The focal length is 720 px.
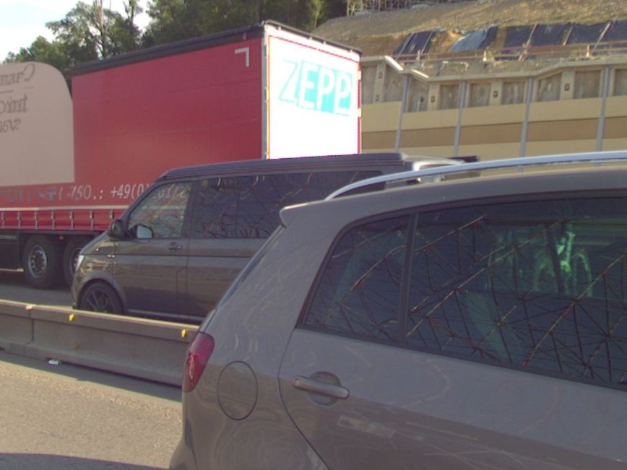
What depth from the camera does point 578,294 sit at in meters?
2.58

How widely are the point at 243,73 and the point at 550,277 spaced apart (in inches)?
319

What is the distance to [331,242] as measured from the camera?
7.10 ft

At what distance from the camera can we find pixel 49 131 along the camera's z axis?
41.8 ft

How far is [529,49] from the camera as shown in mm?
56032

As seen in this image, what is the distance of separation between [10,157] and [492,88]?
155ft

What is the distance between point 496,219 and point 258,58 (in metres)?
8.41

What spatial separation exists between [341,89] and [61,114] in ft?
16.8

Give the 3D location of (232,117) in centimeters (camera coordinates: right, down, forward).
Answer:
(-118, -165, 1026)

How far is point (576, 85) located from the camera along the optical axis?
174ft

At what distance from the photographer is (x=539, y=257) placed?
8.50 feet

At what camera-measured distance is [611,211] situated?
1.85 meters

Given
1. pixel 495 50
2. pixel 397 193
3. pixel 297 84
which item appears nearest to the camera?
pixel 397 193

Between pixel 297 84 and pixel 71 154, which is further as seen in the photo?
pixel 71 154

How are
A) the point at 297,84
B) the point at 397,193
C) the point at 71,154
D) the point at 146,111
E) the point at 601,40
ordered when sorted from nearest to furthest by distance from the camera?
1. the point at 397,193
2. the point at 297,84
3. the point at 146,111
4. the point at 71,154
5. the point at 601,40

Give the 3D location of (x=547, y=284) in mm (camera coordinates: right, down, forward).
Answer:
(799, 165, 2635)

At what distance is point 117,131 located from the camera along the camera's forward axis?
11.6 metres

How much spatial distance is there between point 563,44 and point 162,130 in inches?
2283

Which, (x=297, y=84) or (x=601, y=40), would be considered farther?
(x=601, y=40)

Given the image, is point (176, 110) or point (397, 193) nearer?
point (397, 193)

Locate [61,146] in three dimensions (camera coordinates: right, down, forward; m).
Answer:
(-4.57, -1.56, 12.54)

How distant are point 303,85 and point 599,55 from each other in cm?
4849

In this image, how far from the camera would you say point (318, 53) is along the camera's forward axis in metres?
10.9
